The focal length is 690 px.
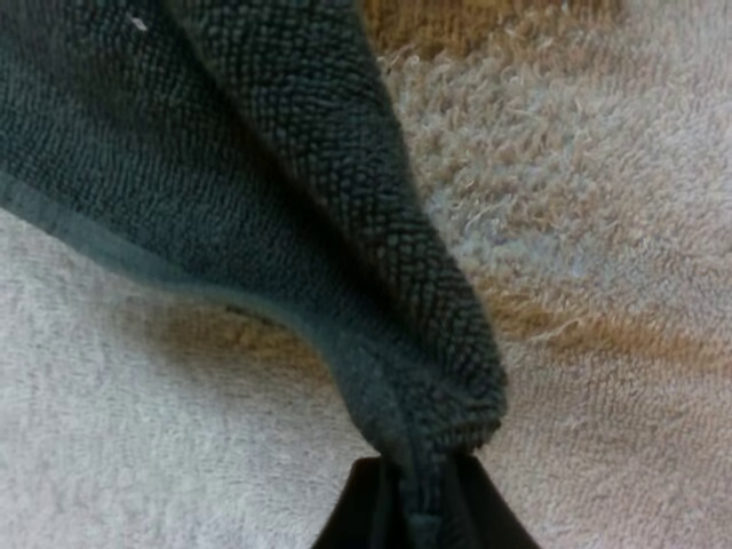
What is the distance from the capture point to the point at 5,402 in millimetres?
179

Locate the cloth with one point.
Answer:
[287,172]

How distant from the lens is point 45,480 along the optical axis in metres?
0.186

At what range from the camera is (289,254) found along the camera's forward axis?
171 millimetres

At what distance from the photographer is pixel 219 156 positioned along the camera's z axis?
0.172 m

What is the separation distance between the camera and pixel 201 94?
0.551ft

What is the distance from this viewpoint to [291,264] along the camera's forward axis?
0.171 meters

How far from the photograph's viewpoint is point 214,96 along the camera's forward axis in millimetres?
168
